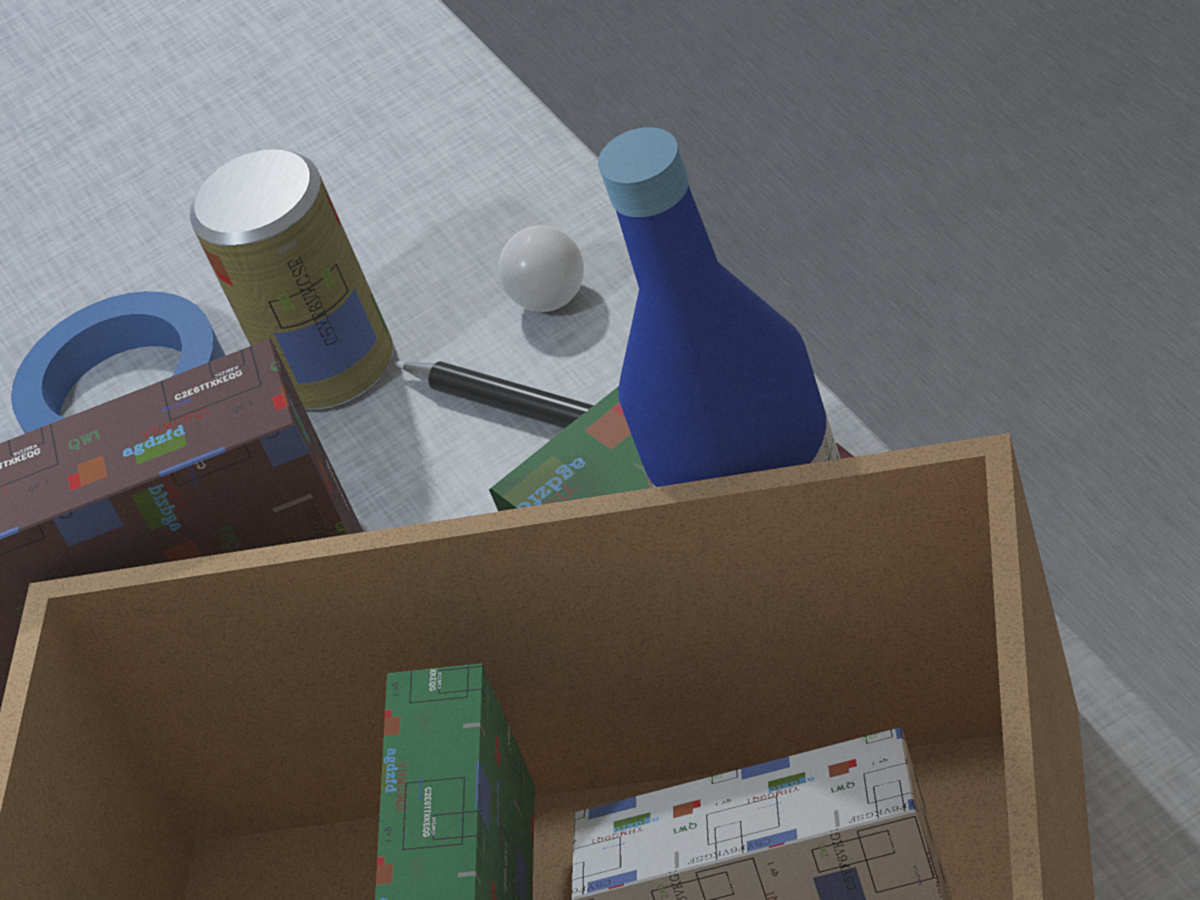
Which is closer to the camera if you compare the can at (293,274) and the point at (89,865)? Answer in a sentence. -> Of the two, the can at (293,274) and the point at (89,865), the one nearest the camera is the point at (89,865).
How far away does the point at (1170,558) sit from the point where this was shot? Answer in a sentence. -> Seen from the camera, the point at (1170,558) lies at a depth of 226 cm.
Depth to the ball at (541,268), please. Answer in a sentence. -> The range from the camera to the ball at (541,268) is 149 cm.
